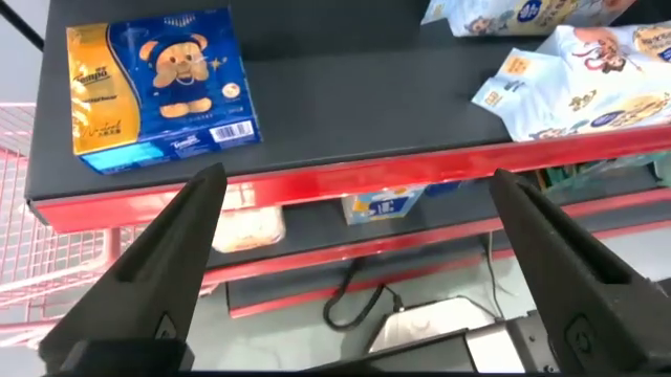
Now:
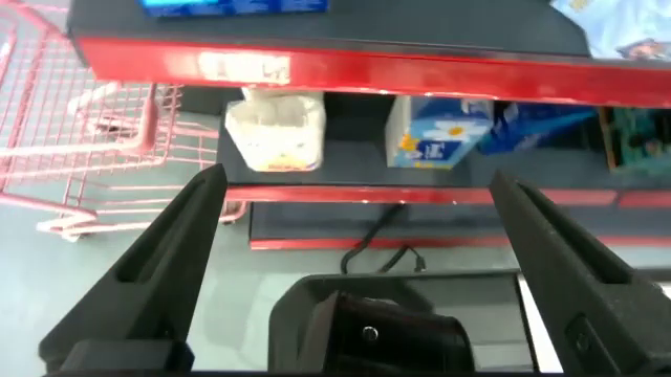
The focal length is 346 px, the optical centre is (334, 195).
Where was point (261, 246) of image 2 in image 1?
[241, 313]
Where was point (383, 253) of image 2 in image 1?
[361, 295]
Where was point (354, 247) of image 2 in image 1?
[333, 296]
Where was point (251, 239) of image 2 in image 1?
[230, 309]
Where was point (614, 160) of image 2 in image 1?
[544, 183]
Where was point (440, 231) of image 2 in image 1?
[411, 265]
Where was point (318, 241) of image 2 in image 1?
[296, 297]
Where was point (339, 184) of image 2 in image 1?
[305, 250]
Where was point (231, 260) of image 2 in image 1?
[214, 331]
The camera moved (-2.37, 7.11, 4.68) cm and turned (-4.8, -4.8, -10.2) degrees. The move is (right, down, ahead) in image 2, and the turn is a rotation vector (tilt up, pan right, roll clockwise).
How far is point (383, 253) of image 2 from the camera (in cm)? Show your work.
In image 1: (361, 295)
Lens distortion: small
Without the rotation = (361, 295) rotated by (4.8, 4.8, 10.2) degrees = (374, 271)
Disparity in y = 271 - 253 = 18 px
Pixels from centre = 271 - 195 = 76 px
Depth = (focal length * move down - pixels from centre * move ahead) / disparity = (346 * 7.11 - 76 * 4.68) / 18 = (2460.06 - 355.68) / 18 = 2104.38 / 18 = 116.9 cm
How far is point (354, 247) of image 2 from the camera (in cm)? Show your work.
In image 1: (333, 296)
Lens distortion: small
Without the rotation = (333, 296) rotated by (4.8, 4.8, 10.2) degrees = (347, 266)
Disparity in y = 266 - 247 = 19 px
Pixels from centre = 266 - 195 = 71 px
Depth = (focal length * move down - pixels from centre * move ahead) / disparity = (346 * 7.11 - 71 * 4.68) / 19 = (2460.06 - 332.28) / 19 = 2127.78 / 19 = 112.0 cm
